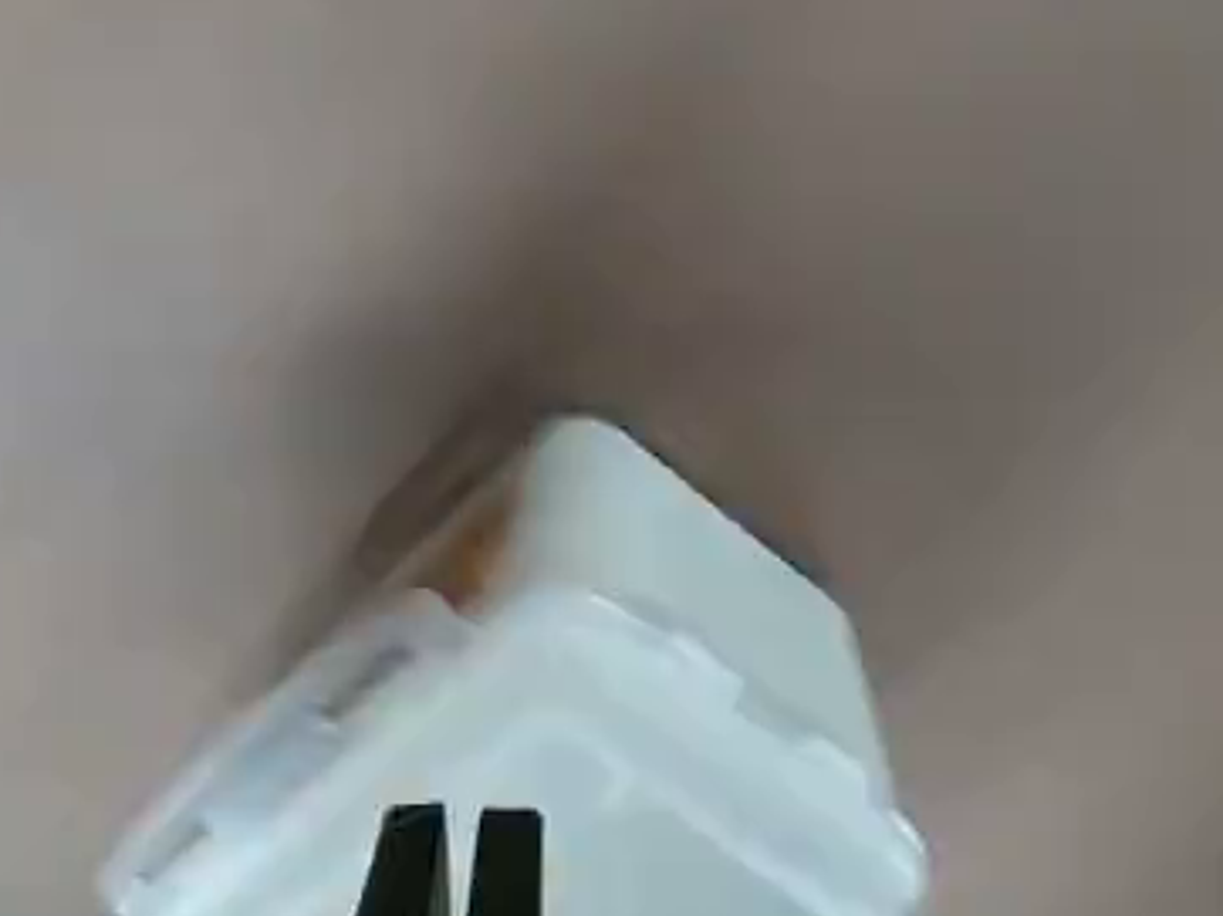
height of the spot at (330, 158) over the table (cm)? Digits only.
0.0
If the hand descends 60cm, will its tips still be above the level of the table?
no
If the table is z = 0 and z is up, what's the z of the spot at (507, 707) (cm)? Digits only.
12.0
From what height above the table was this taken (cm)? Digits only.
35.9
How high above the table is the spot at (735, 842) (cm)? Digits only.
13.2
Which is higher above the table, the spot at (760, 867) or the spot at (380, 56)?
spot at (760, 867)
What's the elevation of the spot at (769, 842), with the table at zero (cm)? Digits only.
13.0
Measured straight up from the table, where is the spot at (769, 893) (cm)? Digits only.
13.5
